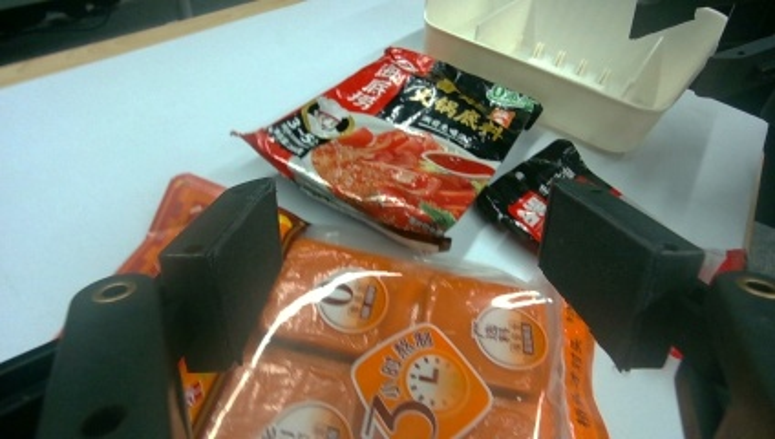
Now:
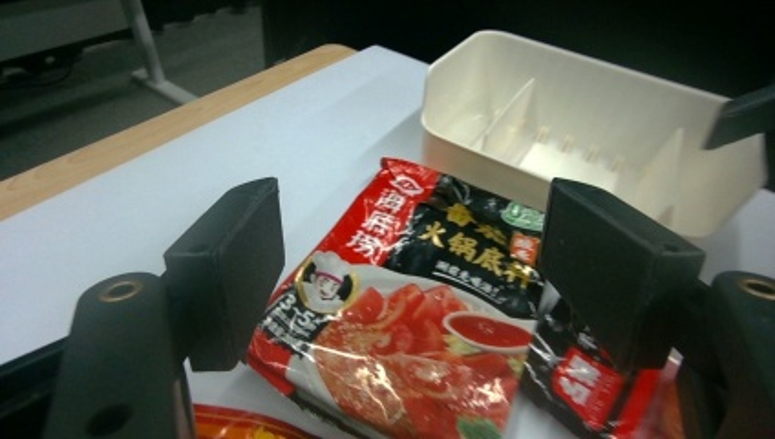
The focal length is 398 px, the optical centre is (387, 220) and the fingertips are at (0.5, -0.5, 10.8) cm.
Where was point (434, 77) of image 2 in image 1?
out of view
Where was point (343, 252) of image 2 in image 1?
[344, 102]
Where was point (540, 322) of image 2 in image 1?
[506, 173]
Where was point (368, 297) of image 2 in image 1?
[360, 133]
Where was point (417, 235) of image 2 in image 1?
[408, 97]
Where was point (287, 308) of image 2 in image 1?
[293, 127]
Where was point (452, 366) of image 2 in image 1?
[423, 176]
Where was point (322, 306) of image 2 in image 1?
[322, 133]
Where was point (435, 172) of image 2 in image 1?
[434, 60]
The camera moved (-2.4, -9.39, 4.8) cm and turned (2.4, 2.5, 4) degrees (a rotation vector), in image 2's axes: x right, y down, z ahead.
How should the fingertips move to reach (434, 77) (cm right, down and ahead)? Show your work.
Match in image 1: out of view, so can't triangulate
Depth ≈ 32.9 cm
Right of the camera = (x - centre x) × depth / focal length = (434 - 387) × 32.9 / 398 = 3.9 cm
Down from the camera = (y - centre y) × depth / focal length = (77 - 220) × 32.9 / 398 = -11.8 cm
Offset = (right, down, depth) - fingertips = (3.9, -11.8, 32.9) - (0.5, -0.5, 10.8) = (3.4, -11.3, 22.1) cm
Between the fingers? no
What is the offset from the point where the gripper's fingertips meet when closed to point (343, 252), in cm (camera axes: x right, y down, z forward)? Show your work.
Match in image 1: (344, 102)
Lens distortion: small
Corrected for the turn = (344, 102) rotated by (-2.4, -2.5, -4) degrees = (319, 123)
Shift in y = 123 - 252 = -129 px
Pixels from centre = 123 - 220 = -97 px
Depth = (focal length × move down - pixels from centre × move ahead) / shift = (398 × (-9.39) - (-97) × 4.8) / (-129) = (-3737.22 - (-465.6)) / (-129) = -3271.62 / (-129) = 25.4 cm
Right of the camera = (x - centre x) × depth / focal length = (343 - 387) × 25.4 / 398 = -2.8 cm
Down from the camera = (y - centre y) × depth / focal length = (252 - 220) × 25.4 / 398 = 2.0 cm
Offset = (right, down, depth) - fingertips = (-2.8, 2.0, 25.4) - (0.5, -0.5, 10.8) = (-3.3, 2.5, 14.6) cm
Between the fingers? no
